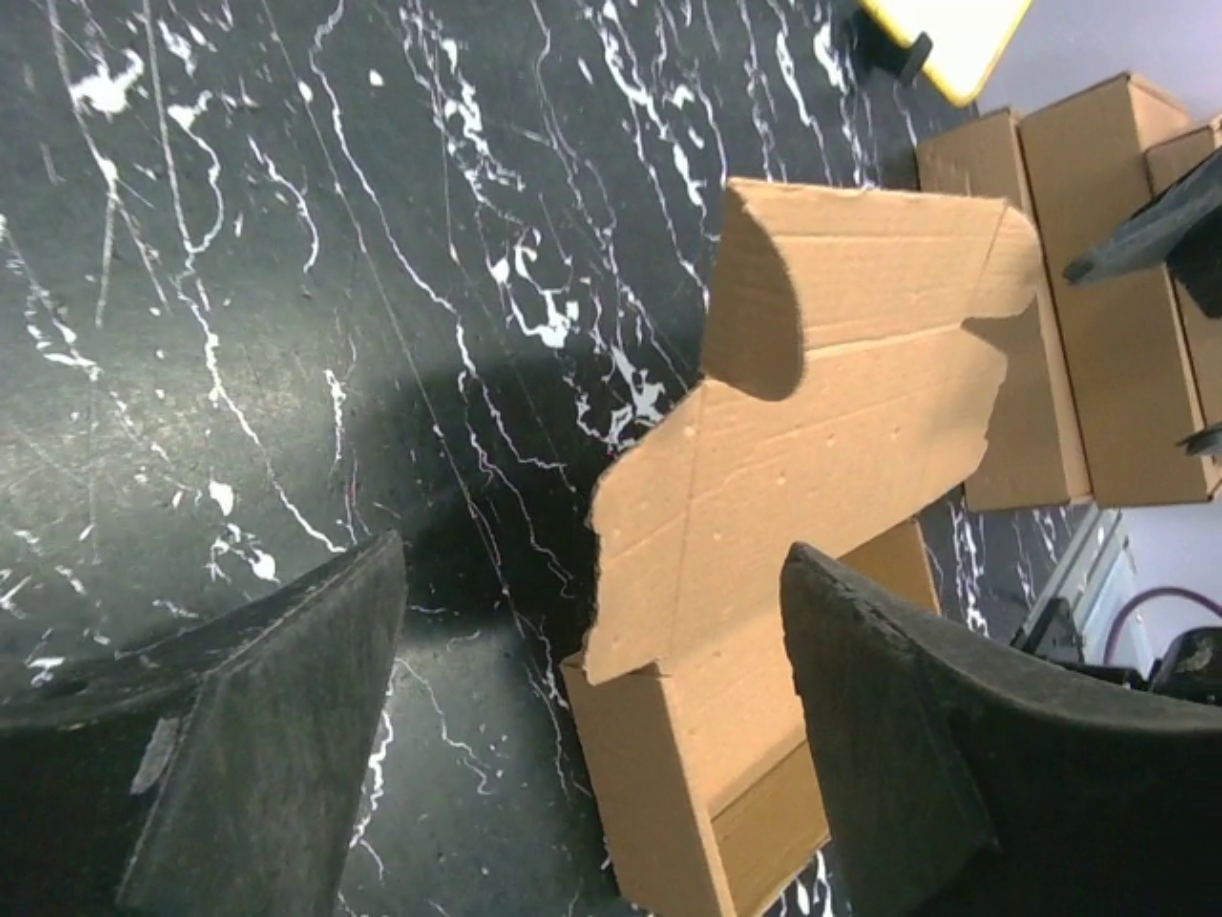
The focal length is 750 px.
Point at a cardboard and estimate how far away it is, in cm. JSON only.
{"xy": [1083, 144], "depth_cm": 45.4}
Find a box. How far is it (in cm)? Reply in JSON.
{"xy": [1033, 467], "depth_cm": 47.8}
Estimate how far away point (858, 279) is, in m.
0.23
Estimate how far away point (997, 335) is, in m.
0.49
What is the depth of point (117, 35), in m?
0.20
